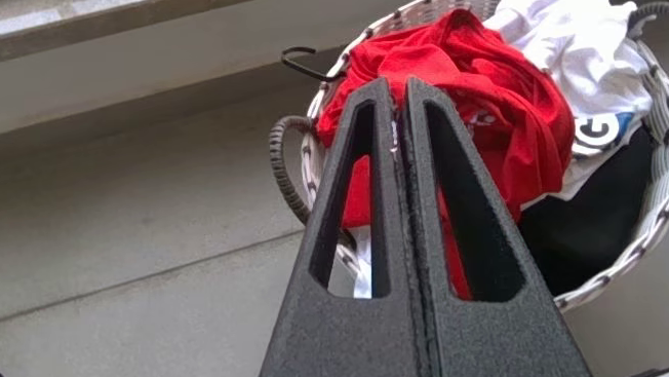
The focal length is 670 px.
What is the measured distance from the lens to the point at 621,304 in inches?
35.62

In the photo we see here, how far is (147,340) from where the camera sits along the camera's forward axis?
0.901 meters

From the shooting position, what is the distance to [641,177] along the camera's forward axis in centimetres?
63.7

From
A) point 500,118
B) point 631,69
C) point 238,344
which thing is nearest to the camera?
point 500,118

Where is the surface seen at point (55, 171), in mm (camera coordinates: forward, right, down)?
(993, -417, -27)

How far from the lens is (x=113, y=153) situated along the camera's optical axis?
100.5 centimetres

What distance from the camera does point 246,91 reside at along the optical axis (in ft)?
3.353

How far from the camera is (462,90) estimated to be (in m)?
0.530

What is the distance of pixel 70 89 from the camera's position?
0.897m

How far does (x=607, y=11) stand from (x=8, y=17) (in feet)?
2.217

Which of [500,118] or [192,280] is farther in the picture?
[192,280]

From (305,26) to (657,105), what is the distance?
47.5cm

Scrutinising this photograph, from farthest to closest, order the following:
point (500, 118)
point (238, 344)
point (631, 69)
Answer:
point (238, 344) → point (631, 69) → point (500, 118)

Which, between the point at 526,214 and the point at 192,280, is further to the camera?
the point at 192,280

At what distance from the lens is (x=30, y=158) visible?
3.286 feet

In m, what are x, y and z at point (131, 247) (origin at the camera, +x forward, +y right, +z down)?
(0.951, -0.288, 0.081)

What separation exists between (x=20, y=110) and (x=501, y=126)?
0.676 metres

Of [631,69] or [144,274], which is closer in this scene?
[631,69]

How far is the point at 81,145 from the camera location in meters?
1.009

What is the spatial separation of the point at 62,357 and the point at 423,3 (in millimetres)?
644

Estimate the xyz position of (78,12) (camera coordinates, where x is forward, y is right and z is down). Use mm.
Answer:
(781, -308, -211)

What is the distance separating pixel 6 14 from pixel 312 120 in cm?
41.6

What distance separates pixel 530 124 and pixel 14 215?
0.763 meters
